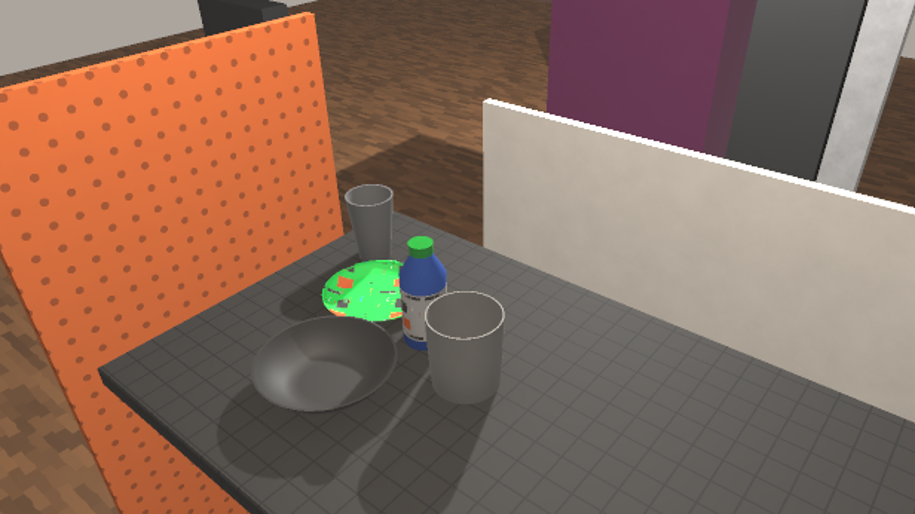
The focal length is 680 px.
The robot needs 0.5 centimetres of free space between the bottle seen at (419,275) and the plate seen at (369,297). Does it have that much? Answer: Yes
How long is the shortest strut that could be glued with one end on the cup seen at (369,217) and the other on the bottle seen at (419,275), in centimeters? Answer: 15.6 centimetres
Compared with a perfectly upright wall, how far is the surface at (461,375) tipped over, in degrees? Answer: 2°
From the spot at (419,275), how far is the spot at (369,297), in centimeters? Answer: 17.1 centimetres
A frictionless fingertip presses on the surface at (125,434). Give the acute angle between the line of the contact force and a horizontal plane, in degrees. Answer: 0°
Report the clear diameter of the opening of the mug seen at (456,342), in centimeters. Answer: 8.5 centimetres
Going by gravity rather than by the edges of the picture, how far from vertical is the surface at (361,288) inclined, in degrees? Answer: 90°
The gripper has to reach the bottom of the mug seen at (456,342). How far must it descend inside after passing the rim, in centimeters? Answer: 9.4 centimetres
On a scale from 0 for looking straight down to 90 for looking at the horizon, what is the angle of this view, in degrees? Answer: 58°
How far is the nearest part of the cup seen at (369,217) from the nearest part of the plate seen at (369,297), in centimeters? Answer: 1.5 centimetres
